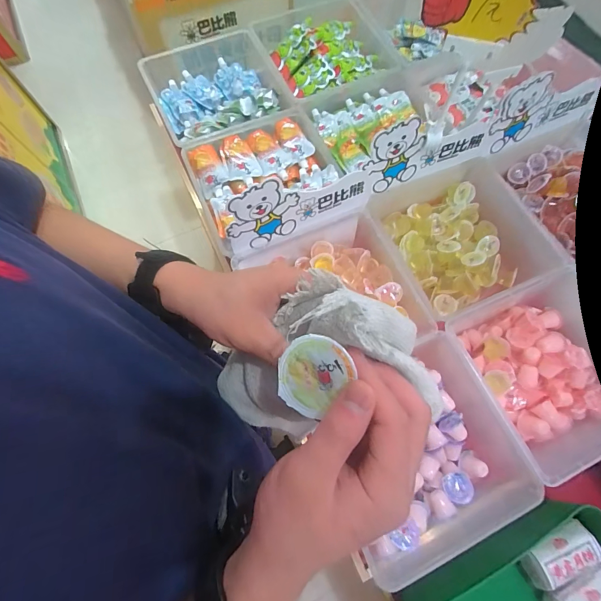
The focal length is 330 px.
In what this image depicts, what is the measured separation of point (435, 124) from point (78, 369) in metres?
0.670

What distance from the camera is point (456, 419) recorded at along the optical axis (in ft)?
2.019

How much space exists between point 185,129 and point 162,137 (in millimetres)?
1166

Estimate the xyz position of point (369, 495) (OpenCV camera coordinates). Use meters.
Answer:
(0.035, 0.097, 0.165)

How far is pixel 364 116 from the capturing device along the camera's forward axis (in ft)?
2.663

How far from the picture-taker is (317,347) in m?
0.189

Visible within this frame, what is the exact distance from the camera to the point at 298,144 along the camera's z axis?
0.758 m

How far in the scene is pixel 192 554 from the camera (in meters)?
0.234

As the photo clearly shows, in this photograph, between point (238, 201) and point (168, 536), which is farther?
point (238, 201)

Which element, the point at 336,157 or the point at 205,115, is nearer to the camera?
the point at 336,157

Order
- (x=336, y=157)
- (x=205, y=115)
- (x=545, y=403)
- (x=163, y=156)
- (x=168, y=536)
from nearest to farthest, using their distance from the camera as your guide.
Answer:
(x=168, y=536), (x=545, y=403), (x=336, y=157), (x=205, y=115), (x=163, y=156)

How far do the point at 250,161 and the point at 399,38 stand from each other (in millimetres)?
634

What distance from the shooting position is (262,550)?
7.20 inches

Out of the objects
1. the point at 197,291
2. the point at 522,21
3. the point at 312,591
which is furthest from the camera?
the point at 312,591

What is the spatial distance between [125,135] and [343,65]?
4.818ft

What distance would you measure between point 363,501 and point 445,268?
2.271 feet

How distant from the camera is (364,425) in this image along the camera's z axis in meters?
0.170

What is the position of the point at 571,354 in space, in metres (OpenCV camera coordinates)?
(0.524, 0.104, 0.640)

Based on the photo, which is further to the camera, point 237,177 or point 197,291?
point 237,177

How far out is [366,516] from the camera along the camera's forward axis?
0.162 metres

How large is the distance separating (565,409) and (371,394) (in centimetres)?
66.6

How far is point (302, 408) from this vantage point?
0.640 feet

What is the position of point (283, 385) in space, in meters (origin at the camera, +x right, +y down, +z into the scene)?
(-0.010, 0.051, 0.199)
